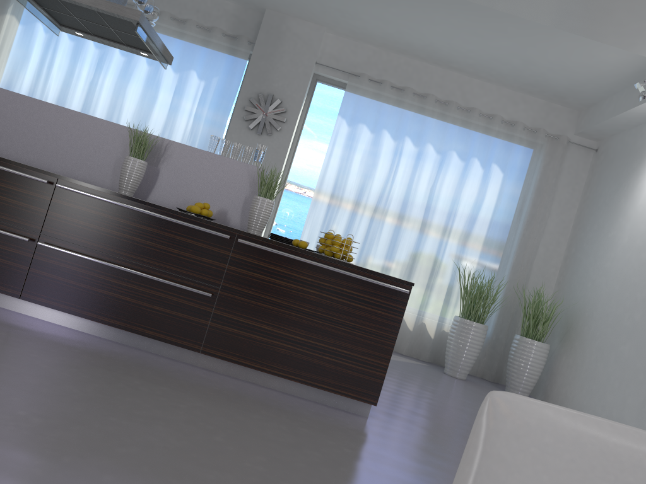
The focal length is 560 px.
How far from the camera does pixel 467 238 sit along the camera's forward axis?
6796 millimetres

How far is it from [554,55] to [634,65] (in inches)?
29.3

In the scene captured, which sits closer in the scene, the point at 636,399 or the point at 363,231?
the point at 636,399

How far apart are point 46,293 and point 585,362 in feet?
16.4

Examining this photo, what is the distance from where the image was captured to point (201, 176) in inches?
149

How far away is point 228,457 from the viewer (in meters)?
2.14

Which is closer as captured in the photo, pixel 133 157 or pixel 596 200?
pixel 133 157

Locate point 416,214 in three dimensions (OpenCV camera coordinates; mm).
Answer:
(1133, -332, 6765)

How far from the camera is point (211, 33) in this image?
22.1 feet

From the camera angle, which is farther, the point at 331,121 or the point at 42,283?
the point at 331,121

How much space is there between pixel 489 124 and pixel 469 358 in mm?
2826

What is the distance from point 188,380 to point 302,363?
67 cm

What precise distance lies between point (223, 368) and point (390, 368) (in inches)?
97.4

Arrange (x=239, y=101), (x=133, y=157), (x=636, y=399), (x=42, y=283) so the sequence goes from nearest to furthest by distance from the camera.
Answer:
(x=42, y=283), (x=133, y=157), (x=636, y=399), (x=239, y=101)

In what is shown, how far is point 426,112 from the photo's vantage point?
676 cm

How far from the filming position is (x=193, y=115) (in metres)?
6.70

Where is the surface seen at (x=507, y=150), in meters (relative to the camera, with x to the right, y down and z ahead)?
(2.24, -1.11, 6.80)

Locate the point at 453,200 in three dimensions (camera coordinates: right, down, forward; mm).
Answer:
(1585, -500, 6772)

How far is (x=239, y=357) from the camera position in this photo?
3.29 metres

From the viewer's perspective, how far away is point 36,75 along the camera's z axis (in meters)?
6.67

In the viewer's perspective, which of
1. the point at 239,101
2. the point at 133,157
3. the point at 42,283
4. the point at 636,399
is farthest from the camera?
the point at 239,101

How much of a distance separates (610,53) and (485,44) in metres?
1.21

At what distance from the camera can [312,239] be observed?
265 inches
